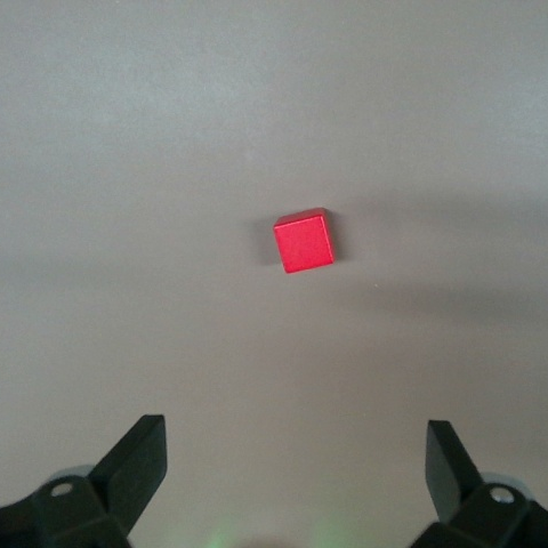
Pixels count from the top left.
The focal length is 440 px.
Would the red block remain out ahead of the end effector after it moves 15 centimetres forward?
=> Yes.
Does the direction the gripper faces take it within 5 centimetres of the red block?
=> No.
